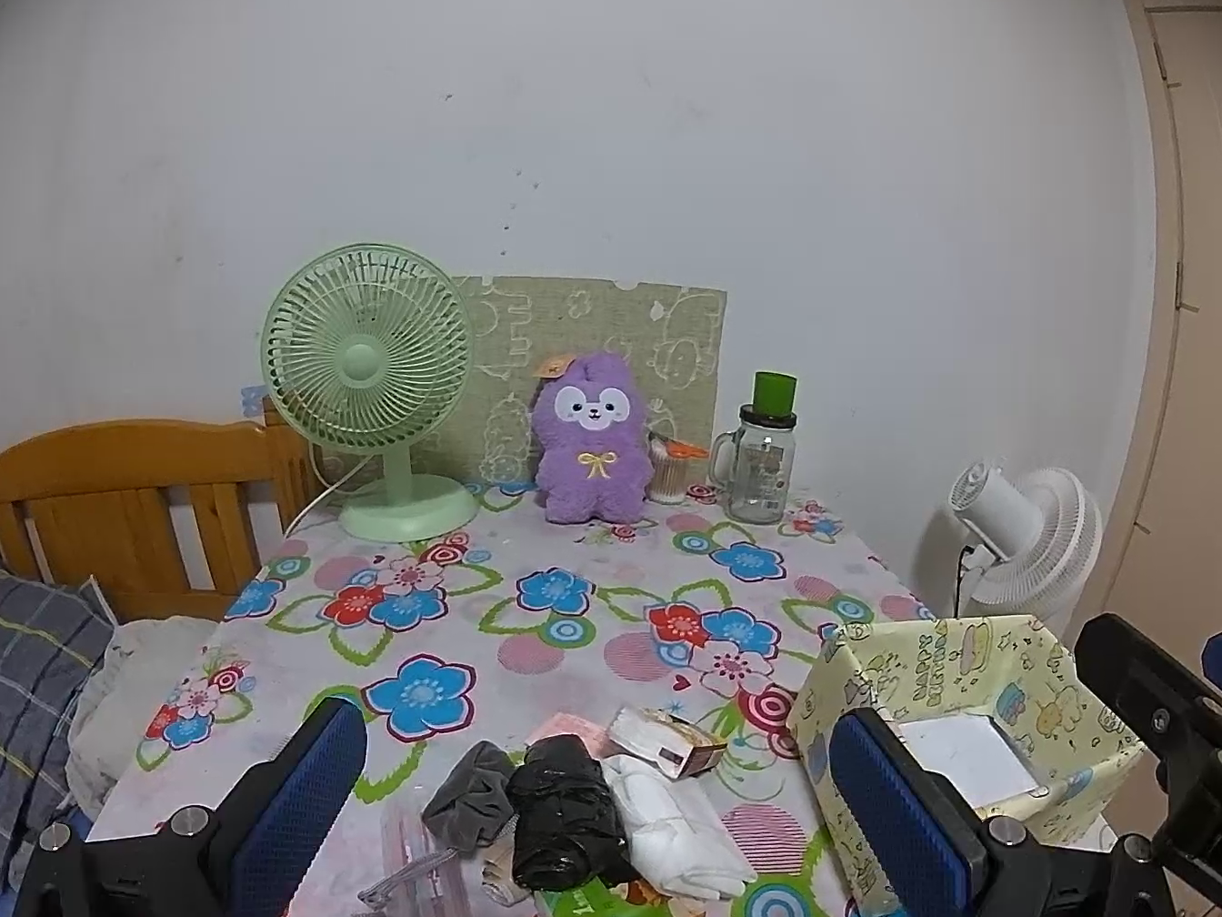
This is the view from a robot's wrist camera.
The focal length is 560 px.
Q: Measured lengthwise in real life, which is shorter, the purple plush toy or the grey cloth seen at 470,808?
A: grey cloth
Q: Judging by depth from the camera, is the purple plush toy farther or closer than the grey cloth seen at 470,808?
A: farther
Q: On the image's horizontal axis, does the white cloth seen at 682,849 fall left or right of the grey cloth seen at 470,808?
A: right
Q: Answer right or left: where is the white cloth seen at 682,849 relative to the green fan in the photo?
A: right
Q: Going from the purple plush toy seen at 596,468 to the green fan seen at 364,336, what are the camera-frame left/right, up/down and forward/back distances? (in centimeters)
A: 21.3 left / 10.3 up / 18.4 back
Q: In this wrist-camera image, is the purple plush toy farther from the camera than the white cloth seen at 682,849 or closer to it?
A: farther
